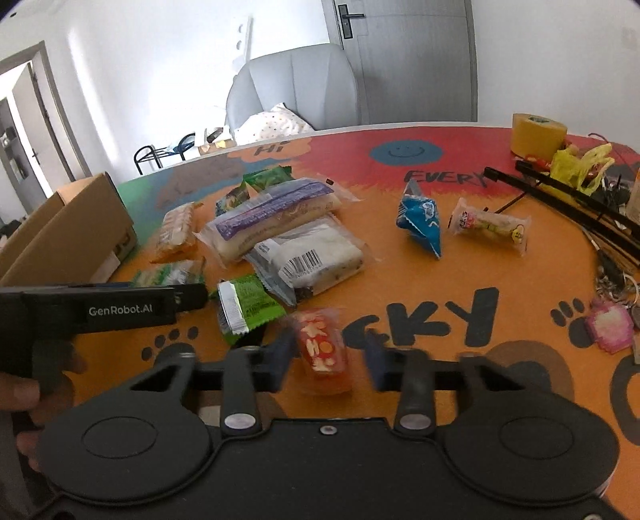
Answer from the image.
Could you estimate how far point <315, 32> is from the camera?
approx. 1395 millimetres
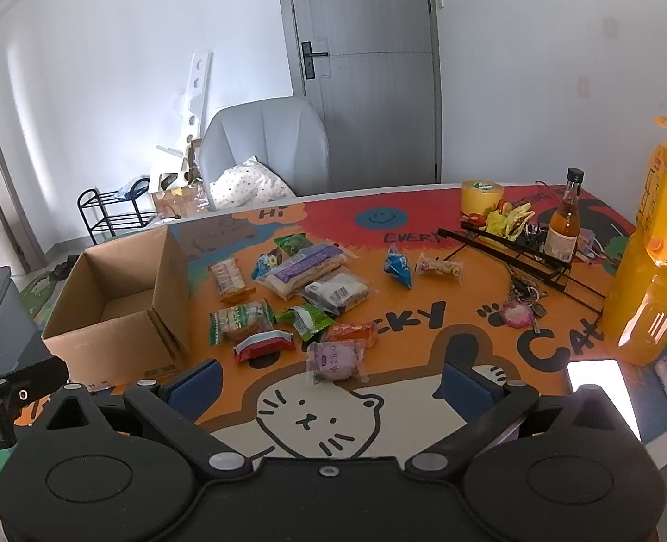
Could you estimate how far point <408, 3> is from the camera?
approx. 1515 millimetres
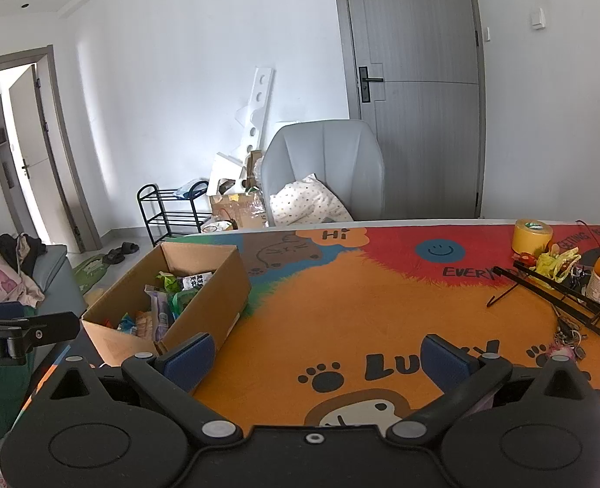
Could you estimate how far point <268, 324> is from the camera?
approx. 455 millimetres
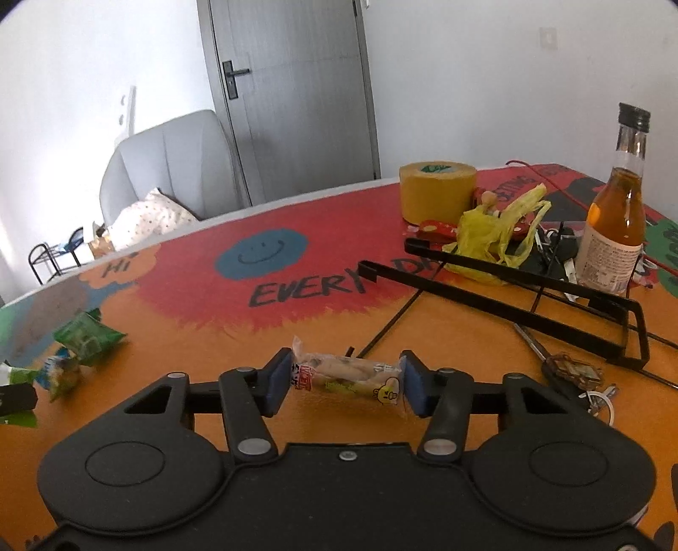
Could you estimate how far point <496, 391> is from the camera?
approx. 83 millimetres
